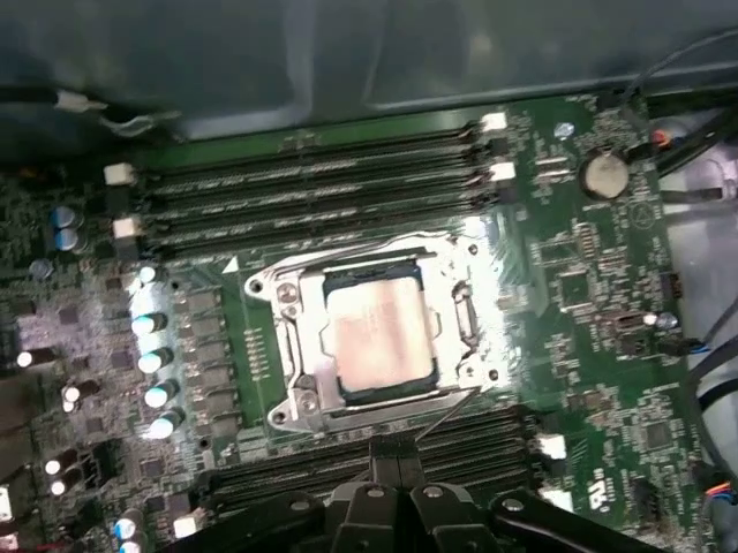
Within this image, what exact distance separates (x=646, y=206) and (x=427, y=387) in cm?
13.3

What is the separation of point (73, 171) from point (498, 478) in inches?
8.59

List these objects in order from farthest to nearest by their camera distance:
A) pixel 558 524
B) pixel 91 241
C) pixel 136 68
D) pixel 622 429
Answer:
1. pixel 622 429
2. pixel 91 241
3. pixel 136 68
4. pixel 558 524

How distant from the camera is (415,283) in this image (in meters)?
0.190

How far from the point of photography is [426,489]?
0.114 metres

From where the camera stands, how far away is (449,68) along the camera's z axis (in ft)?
0.542

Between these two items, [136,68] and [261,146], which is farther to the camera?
[261,146]

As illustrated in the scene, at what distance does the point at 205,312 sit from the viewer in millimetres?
183

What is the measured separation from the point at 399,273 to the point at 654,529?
0.170 metres

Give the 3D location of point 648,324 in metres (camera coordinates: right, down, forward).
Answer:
(0.124, 0.019, 0.199)

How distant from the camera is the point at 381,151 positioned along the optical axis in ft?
0.634

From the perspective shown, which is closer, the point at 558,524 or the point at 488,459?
the point at 558,524

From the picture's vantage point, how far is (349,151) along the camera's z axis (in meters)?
0.191

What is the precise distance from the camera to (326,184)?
191 mm

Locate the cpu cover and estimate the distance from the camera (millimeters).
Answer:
(303,346), 187 millimeters

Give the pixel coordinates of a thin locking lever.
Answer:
(453,411)

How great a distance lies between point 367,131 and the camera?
0.195 m

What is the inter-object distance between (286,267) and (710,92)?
0.234m

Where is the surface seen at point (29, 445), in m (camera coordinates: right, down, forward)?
(-0.132, 0.064, 0.177)
